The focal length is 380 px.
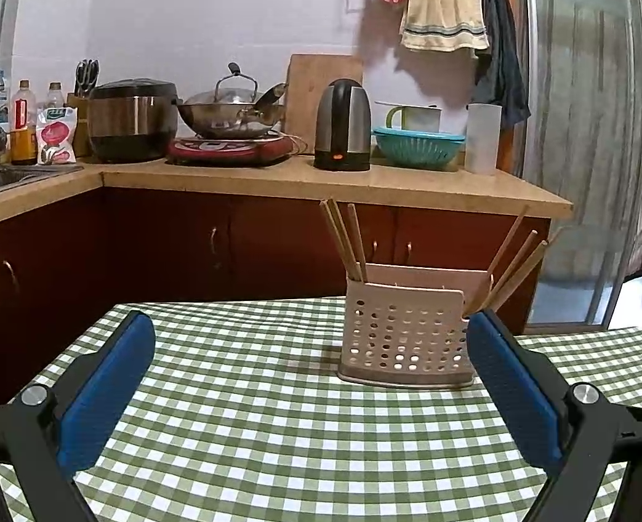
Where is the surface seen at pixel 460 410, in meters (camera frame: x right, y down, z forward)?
(0.168, 0.187, 0.417)

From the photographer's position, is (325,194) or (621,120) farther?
(621,120)

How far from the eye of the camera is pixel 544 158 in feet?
4.734

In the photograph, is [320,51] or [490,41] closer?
[490,41]

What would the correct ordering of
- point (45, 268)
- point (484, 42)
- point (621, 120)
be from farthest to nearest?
point (621, 120) → point (484, 42) → point (45, 268)

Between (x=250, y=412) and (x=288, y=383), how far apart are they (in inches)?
2.80

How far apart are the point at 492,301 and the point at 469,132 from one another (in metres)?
0.800

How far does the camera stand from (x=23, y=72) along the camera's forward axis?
3.058ft

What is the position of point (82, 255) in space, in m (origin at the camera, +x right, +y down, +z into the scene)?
(-0.572, 0.003, 0.786)

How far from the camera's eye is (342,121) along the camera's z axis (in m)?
0.854

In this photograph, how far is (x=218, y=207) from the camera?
32.03 inches

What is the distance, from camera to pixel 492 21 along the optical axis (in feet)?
3.185

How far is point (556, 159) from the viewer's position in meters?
1.435

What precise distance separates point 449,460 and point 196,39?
145.0cm

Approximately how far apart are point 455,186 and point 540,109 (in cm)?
99.5

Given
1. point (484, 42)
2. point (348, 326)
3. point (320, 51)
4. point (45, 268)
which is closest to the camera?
point (348, 326)

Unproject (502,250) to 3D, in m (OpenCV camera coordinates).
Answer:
(0.228, -0.008, 0.441)

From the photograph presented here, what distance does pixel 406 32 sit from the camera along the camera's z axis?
41.61 inches

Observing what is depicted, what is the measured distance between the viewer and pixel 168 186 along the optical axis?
2.615 feet

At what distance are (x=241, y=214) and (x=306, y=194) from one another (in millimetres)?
156

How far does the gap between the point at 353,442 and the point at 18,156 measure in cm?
118.5

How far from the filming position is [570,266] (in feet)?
5.209

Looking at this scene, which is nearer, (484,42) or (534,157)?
(484,42)
